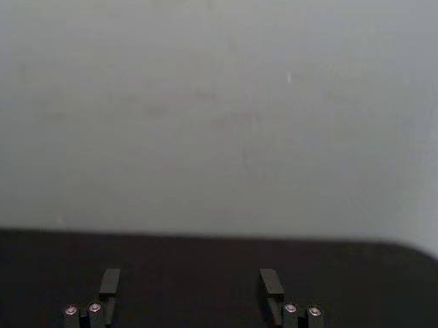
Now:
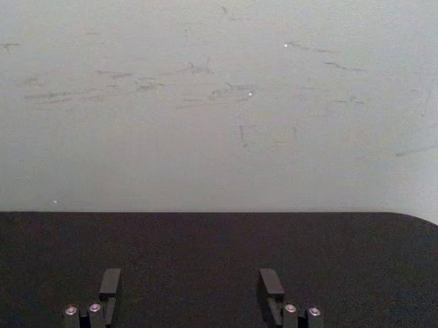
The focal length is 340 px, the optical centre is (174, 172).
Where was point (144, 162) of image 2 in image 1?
[147, 183]
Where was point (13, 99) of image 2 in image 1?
[21, 116]
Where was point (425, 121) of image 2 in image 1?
[422, 155]
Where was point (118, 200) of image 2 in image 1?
[120, 219]
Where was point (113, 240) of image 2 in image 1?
[114, 260]
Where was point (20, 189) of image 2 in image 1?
[22, 204]
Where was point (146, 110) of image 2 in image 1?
[151, 133]
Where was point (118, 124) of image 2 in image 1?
[124, 146]
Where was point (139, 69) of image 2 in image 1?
[146, 94]
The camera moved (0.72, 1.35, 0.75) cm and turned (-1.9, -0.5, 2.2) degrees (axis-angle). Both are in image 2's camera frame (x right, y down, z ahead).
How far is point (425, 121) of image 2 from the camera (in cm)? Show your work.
Same point in image 1: (422, 155)
Lens distortion: small
Corrected for the turn = (422, 155) rotated by (1.9, 0.5, -2.2) degrees = (426, 134)
Disparity in y = 134 - 121 = 13 px
Pixels from centre = 134 - 172 = -38 px
Depth = (focal length · move down - pixels from centre · move ahead) / disparity = (340 · 1.35 - (-38) · 0.75) / 13 = (459 - (-28.5)) / 13 = 487.5 / 13 = 37.5 cm
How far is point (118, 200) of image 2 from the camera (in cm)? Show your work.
Same point in image 1: (120, 219)
Lens distortion: small
Corrected for the turn = (120, 219) rotated by (1.9, 0.5, -2.2) degrees = (125, 209)
Disparity in y = 209 - 200 = 9 px, too small to triangulate
Estimated depth ≈ 45.6 cm
